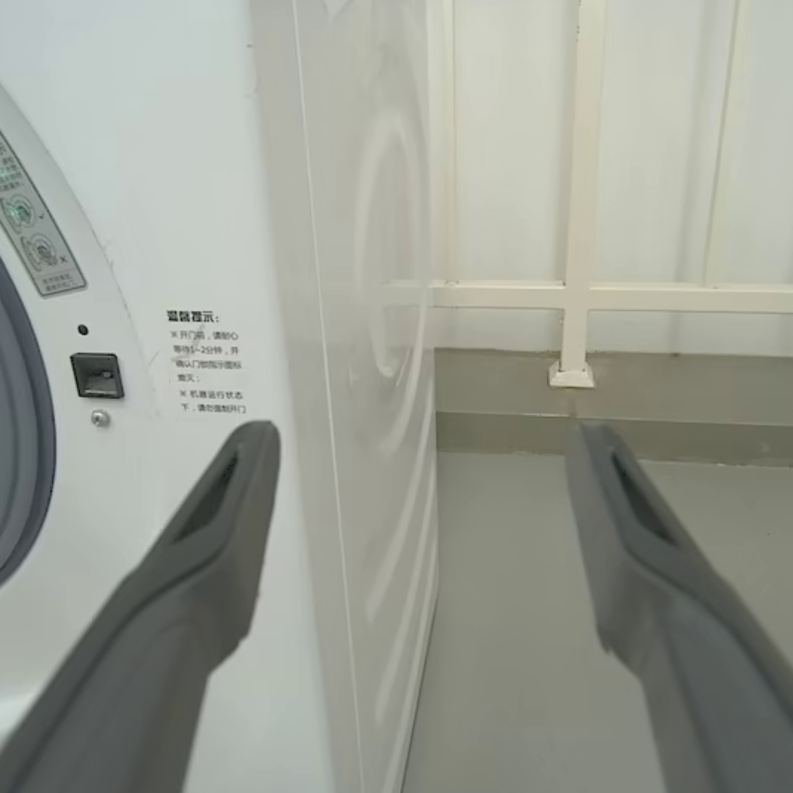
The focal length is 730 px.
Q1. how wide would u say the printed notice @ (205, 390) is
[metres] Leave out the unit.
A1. 0.03

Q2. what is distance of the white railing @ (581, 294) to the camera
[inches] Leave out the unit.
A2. 49

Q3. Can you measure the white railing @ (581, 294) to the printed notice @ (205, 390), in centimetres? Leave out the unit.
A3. 102

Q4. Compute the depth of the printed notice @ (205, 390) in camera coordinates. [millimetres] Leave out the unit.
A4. 309

